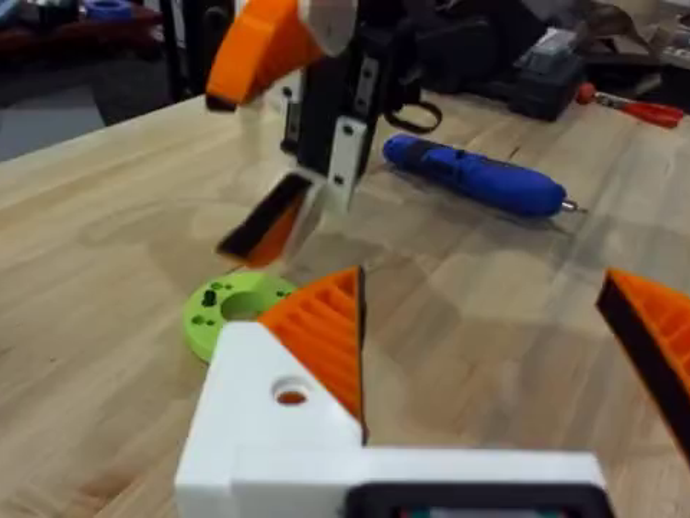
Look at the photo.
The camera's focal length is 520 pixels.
Query: From the camera, how far is the point at [120, 308]?
A. 408 mm
B. 617 mm
Result: A
Query: Which is further off, the point at [301, 38] or the point at [595, 354]?
A. the point at [301, 38]
B. the point at [595, 354]
Result: B
Query: I'd like the distance from the camera to the point at [181, 442].
A. 184 mm
B. 320 mm
C. 106 mm
D. 61 mm
Result: B
Query: Camera-to-point at [661, 144] range?
A. 505 mm
B. 733 mm
Result: B
Query: How far apart, point to point, are the point at [120, 308] and the point at [686, 229]?
A. 259 mm
B. 566 mm
Result: B
Query: The point at [153, 209] to the point at [301, 38], how far?
A. 309 mm
B. 2686 mm
C. 1306 mm
D. 635 mm
Result: A
